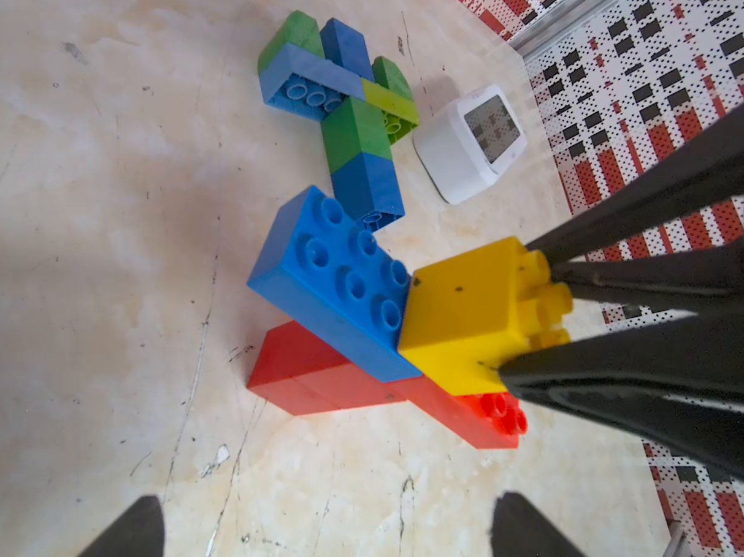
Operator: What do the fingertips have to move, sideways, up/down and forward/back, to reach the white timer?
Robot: right 12.0 centimeters, up 3.1 centimeters and forward 29.7 centimeters
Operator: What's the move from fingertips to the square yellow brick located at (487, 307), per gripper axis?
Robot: right 4.5 centimeters, up 3.0 centimeters and forward 3.9 centimeters
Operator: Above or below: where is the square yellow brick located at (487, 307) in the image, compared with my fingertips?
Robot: above
